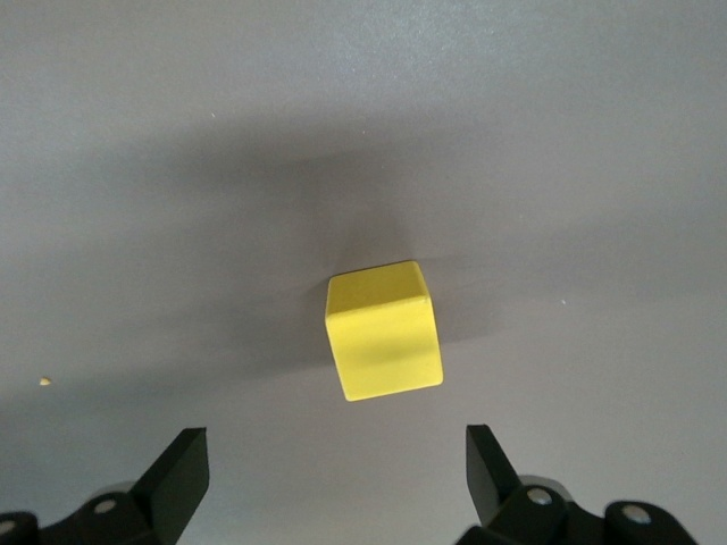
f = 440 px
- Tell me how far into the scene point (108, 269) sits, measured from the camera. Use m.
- Close to 0.238m.
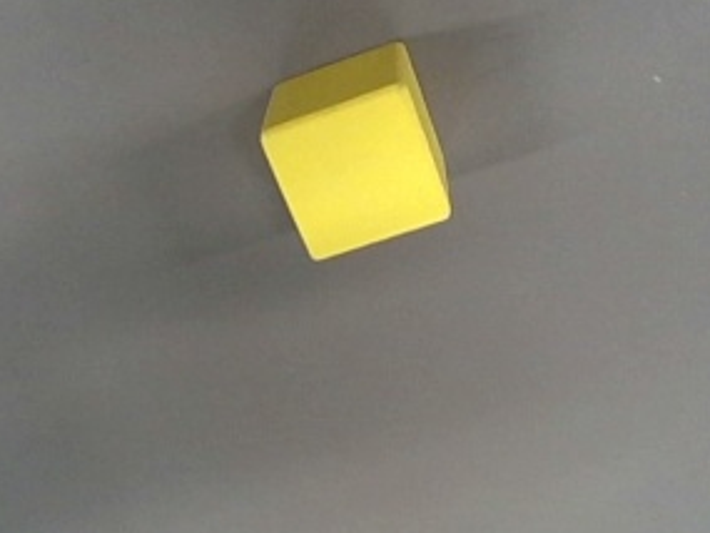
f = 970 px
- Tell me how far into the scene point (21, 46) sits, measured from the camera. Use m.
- Close to 0.336m.
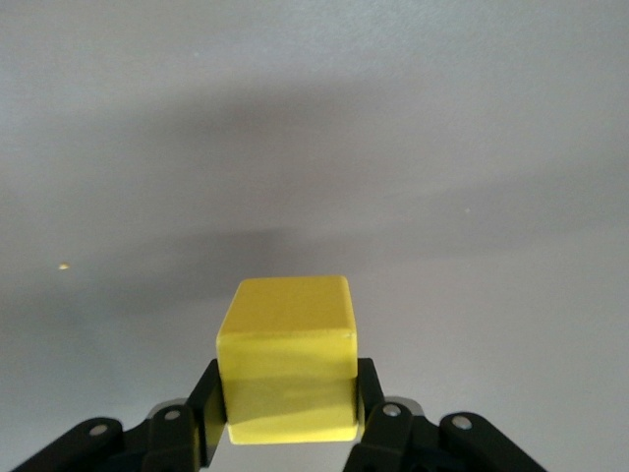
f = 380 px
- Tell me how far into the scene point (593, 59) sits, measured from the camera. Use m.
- Close to 0.231m.
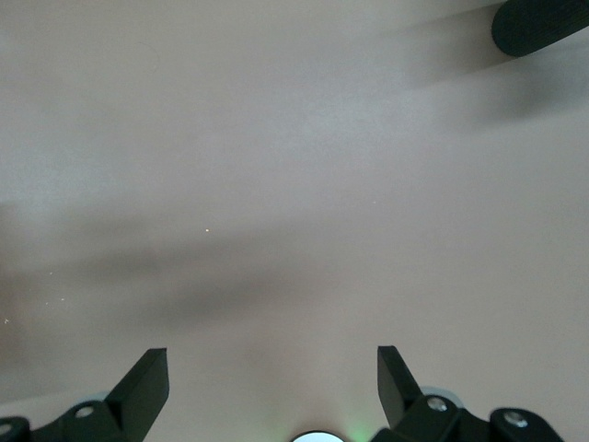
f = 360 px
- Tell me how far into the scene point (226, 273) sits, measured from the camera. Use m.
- Close to 0.672m.
